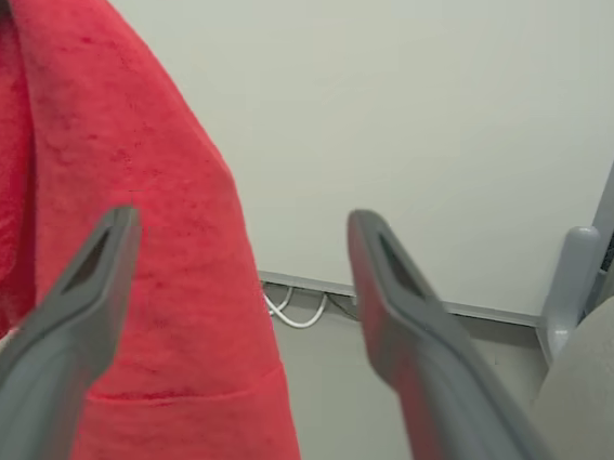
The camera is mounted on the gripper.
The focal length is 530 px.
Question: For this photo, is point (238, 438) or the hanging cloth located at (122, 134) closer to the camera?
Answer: the hanging cloth located at (122, 134)

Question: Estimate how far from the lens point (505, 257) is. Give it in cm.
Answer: It's 79.2 cm away.

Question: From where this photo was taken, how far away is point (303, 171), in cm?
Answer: 77.3 cm from the camera.

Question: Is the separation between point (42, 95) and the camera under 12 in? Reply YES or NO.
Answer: YES.

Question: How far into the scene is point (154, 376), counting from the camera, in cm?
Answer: 14.2 cm, roughly.

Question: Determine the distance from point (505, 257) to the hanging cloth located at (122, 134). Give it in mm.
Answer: Approximately 745 mm.

